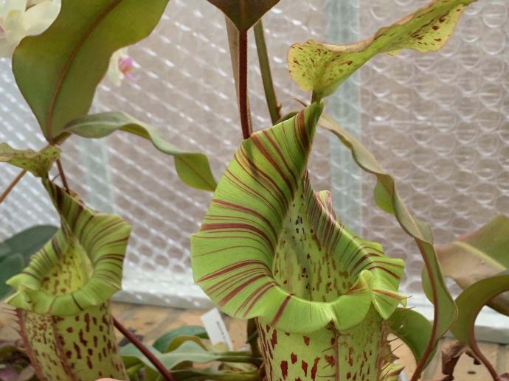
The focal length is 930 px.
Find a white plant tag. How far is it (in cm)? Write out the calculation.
Location: (216, 328)
Endpoints: (207, 311), (228, 349)
Span in the image = sqrt((228 - 207)^2 + (349 - 311)^2) = 43 px
Physical span ≈ 3.0 cm
Depth = focal length * physical span / span in the image = 930 * 3.0 / 43 = 64.9 cm
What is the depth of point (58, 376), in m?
0.507
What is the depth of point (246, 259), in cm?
35.9
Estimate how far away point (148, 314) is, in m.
0.836
